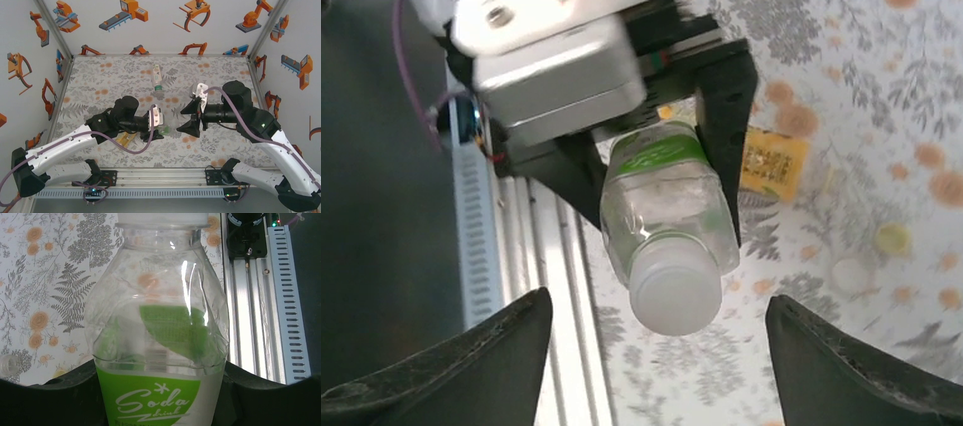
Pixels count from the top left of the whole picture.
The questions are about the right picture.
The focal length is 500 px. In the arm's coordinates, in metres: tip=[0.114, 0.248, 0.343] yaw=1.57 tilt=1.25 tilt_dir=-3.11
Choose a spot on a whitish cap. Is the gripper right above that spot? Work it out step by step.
Whitish cap: at (848, 274)
Going straight down, the gripper lands at: (668, 326)
Error right in the picture ≈ 0.149 m
Error up in the picture ≈ 0.112 m
Picture right, in the arm's axes = (cos(yaw), sin(yaw)) = (cos(1.57), sin(1.57)) = (0.001, 1.000)
Picture up, in the arm's axes = (-sin(yaw), cos(yaw)) = (-1.000, 0.001)
Move = error right · picture right + error up · picture up = 0.149 · (0.001, 1.000) + 0.112 · (-1.000, 0.001) = (-0.112, 0.149) m
New position = tip + move = (0.114, 0.248) + (-0.112, 0.149) = (0.002, 0.397) m
Distance to move = √((-0.112)² + 0.149²) = 0.186 m
Lined up (within 0.02 m)? 0.186 ≥ 0.02, so no
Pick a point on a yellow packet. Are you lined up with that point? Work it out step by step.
Yellow packet: at (775, 161)
Going straight down, the gripper lands at: (668, 326)
Error right in the picture ≈ 0.079 m
Error up in the picture ≈ 0.206 m
Picture right, in the arm's axes = (cos(yaw), sin(yaw)) = (cos(1.57), sin(1.57)) = (0.001, 1.000)
Picture up, in the arm's axes = (-sin(yaw), cos(yaw)) = (-1.000, 0.001)
Move = error right · picture right + error up · picture up = 0.079 · (0.001, 1.000) + 0.206 · (-1.000, 0.001) = (-0.206, 0.079) m
New position = tip + move = (0.114, 0.248) + (-0.206, 0.079) = (-0.092, 0.327) m
Distance to move = √((-0.206)² + 0.079²) = 0.221 m
Lined up (within 0.02 m)? 0.221 ≥ 0.02, so no
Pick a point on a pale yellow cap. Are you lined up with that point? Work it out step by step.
Pale yellow cap: at (892, 239)
Going straight down, the gripper lands at: (668, 326)
Error right in the picture ≈ 0.196 m
Error up in the picture ≈ 0.148 m
Picture right, in the arm's axes = (cos(yaw), sin(yaw)) = (cos(1.57), sin(1.57)) = (0.001, 1.000)
Picture up, in the arm's axes = (-sin(yaw), cos(yaw)) = (-1.000, 0.001)
Move = error right · picture right + error up · picture up = 0.196 · (0.001, 1.000) + 0.148 · (-1.000, 0.001) = (-0.148, 0.196) m
New position = tip + move = (0.114, 0.248) + (-0.148, 0.196) = (-0.034, 0.444) m
Distance to move = √((-0.148)² + 0.196²) = 0.246 m
Lined up (within 0.02 m)? 0.246 ≥ 0.02, so no
